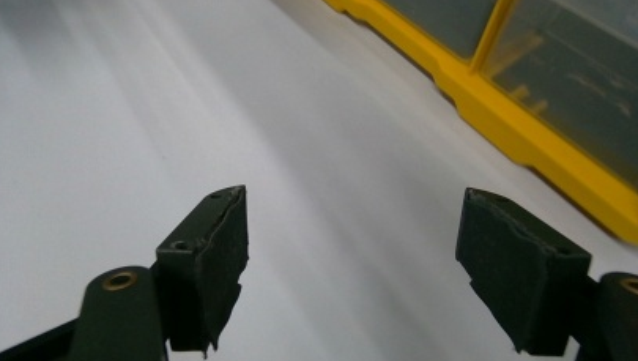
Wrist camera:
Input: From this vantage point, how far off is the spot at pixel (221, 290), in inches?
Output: I'd say 3.1 in.
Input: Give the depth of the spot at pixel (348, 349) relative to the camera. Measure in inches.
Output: About 6.6 in.
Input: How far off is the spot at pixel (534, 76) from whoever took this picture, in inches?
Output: It's 7.7 in away.
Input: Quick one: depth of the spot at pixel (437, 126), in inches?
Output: The spot at pixel (437, 126) sits about 9.0 in away.
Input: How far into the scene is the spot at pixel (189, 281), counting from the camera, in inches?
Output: Somewhere near 2.7 in.
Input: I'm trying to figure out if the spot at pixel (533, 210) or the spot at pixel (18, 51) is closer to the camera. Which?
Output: Looks like the spot at pixel (533, 210).
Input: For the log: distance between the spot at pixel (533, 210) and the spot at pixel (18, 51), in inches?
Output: Straight line: 16.8 in.
